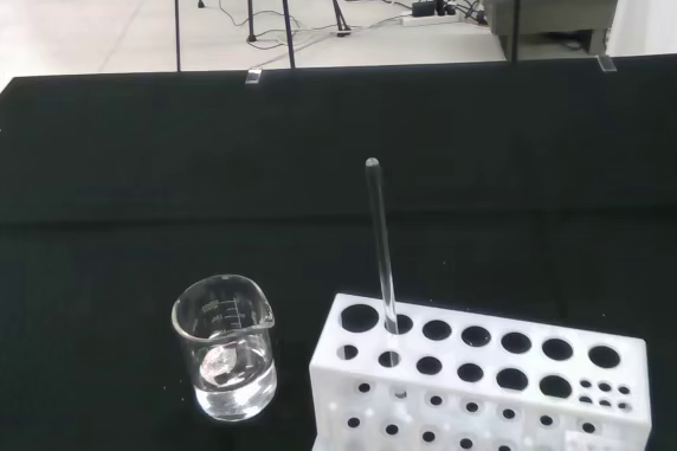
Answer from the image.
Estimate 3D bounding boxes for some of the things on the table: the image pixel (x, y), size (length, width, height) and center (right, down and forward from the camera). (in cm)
- glass beaker: [221, 323], [6.7, 6.7, 10.0], [-8.4, 9.6, 58.4] cm

